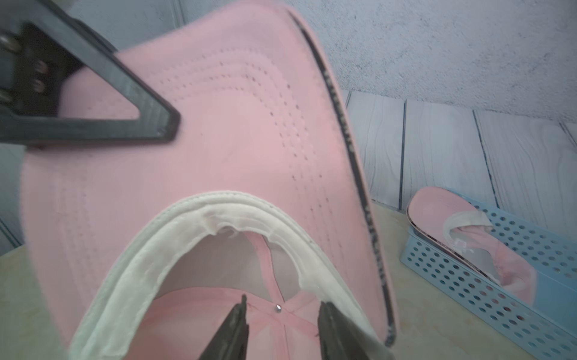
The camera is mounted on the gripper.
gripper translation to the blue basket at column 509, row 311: right 12.6 in, down 7.2 in, forward 5.0 in
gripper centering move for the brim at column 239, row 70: left 0.8 in, up 3.6 in
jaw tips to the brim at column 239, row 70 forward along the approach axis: 1.5 in
